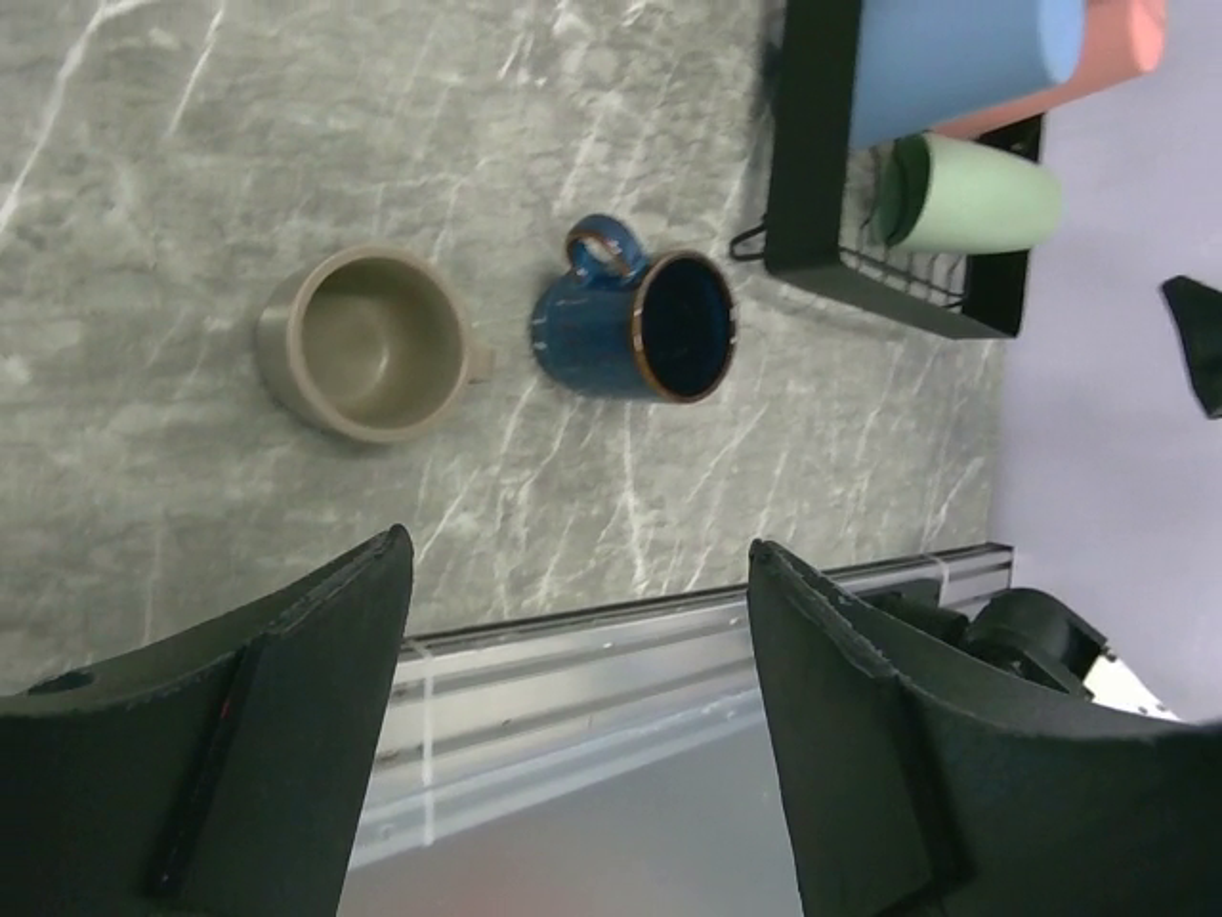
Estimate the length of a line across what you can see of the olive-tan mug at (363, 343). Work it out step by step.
Real size: about 6.5 cm
Endpoints: (313, 268), (422, 432)
Size in the image = sqrt((422 - 313)^2 + (432 - 268)^2) = 197 px
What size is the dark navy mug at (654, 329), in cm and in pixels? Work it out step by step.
Real size: about 8.6 cm
Endpoints: (552, 287), (730, 361)
Size in the image = sqrt((730 - 552)^2 + (361 - 287)^2) = 193 px
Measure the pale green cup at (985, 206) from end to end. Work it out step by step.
Real size: about 13.0 cm
Endpoints: (881, 183), (1056, 222)
Size in the image = sqrt((1056 - 881)^2 + (222 - 183)^2) = 179 px
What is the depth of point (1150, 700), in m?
0.48
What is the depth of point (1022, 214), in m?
0.50
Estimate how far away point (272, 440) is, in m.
0.28
